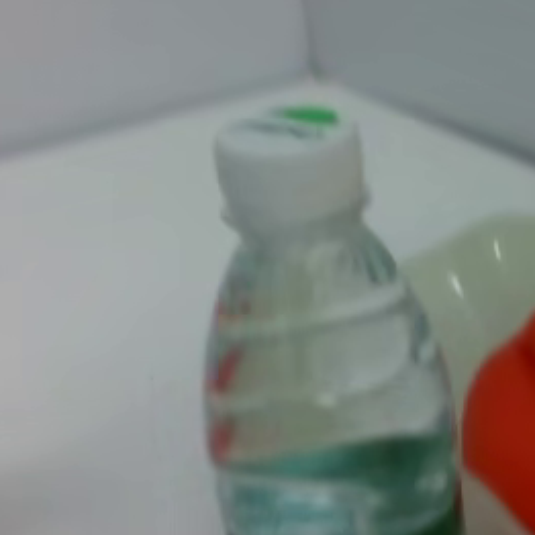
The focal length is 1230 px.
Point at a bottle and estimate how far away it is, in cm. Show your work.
Pixel: (344, 484)
Opposite edges: (205, 424), (450, 399)
Size in the image = sqrt((450 - 205)**2 + (424 - 399)**2) = 246 px
True size ~ 5.8 cm
Depth = focal length * true size / size in the image = 1230 * 5.8 / 246 = 29.0 cm
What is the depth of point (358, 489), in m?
0.279
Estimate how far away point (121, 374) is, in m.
0.538
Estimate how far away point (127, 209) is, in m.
0.713
